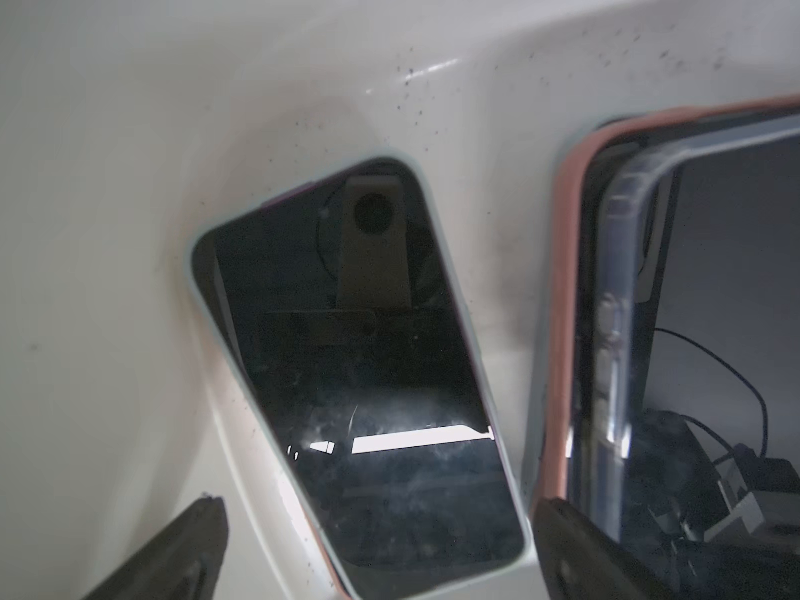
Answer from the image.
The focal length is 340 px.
aligned with the phone within 40 millimeters?

yep

Compute the distance along the gripper's forward axis from the finger tips to the phone. Answer in millimeters. A rough figure will do.

37 millimeters

